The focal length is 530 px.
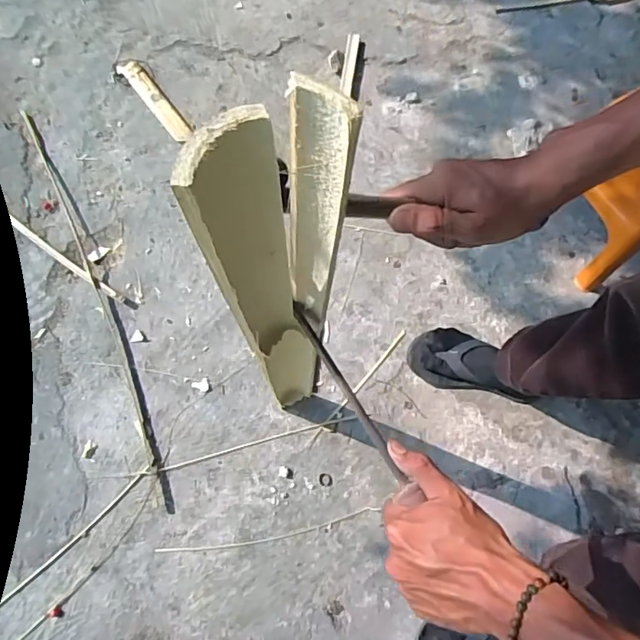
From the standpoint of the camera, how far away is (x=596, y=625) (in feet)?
1.002

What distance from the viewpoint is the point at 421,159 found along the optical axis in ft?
4.149

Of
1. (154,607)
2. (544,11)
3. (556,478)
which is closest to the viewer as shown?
(154,607)

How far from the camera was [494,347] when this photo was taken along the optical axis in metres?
1.081

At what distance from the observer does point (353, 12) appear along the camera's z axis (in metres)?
1.357

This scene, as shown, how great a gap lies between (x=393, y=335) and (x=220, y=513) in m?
0.504

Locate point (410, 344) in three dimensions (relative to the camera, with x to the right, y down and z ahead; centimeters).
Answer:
(19.4, 5.2, 112.7)

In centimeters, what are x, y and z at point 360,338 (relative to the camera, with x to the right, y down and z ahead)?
(8.7, 4.1, 114.1)

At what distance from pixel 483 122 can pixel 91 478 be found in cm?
120.0

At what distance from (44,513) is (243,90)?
1.034 meters

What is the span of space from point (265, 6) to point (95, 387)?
1.053m

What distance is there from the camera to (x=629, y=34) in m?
1.431

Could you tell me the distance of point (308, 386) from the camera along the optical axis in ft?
3.370

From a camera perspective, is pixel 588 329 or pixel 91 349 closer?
pixel 588 329

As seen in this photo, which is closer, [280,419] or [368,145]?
[280,419]

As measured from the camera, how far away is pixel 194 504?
1.023 metres

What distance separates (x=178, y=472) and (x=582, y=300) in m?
0.936

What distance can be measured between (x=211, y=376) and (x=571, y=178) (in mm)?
850

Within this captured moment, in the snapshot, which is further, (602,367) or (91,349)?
(91,349)

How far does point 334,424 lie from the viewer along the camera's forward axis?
3.539ft

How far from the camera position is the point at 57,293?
1135mm

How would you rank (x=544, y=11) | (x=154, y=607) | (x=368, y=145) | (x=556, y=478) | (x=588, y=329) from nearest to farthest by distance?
(x=588, y=329) → (x=154, y=607) → (x=556, y=478) → (x=368, y=145) → (x=544, y=11)

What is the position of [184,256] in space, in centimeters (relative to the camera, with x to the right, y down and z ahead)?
(-30.0, -14.2, 116.9)
